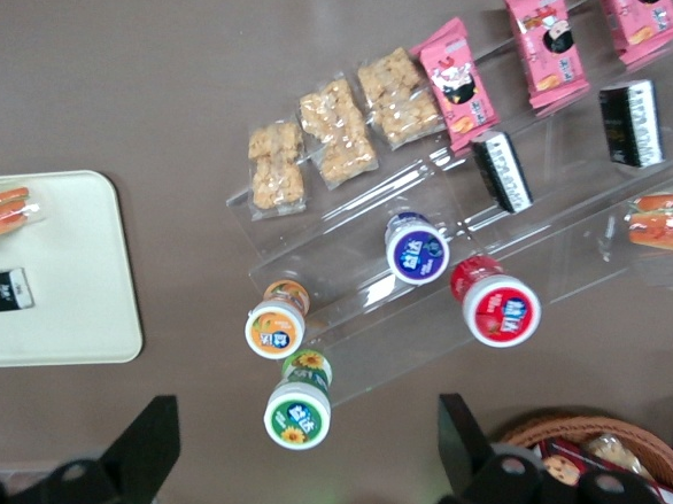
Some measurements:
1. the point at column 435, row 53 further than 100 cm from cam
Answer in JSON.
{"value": false}
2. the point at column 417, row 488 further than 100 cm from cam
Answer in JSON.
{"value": false}
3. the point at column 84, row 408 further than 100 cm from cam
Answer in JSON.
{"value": false}
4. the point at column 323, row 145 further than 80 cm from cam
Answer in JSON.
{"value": false}
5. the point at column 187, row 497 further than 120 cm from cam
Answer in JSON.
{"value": false}
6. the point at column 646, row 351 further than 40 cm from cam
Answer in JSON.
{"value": true}
